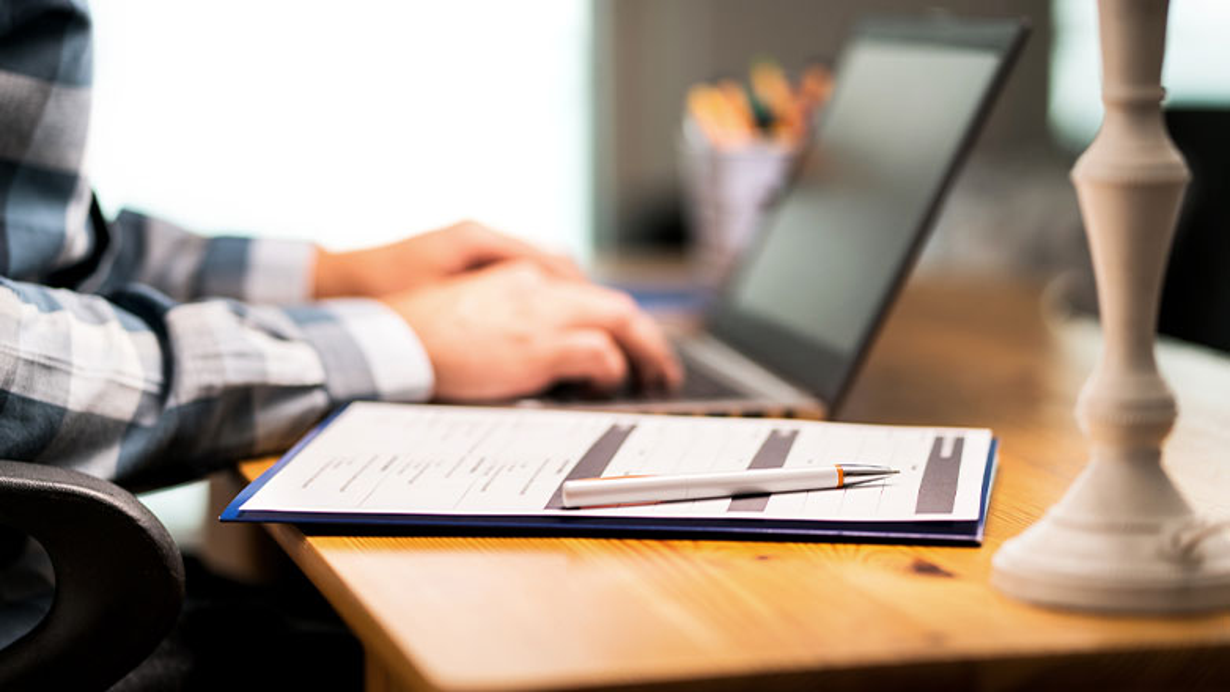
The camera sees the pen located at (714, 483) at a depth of 0.82 meters.
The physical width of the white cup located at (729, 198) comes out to 0.07 meters.
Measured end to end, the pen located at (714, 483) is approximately 0.13 meters.
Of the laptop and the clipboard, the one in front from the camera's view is the clipboard.
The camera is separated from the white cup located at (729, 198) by 1.57 meters.
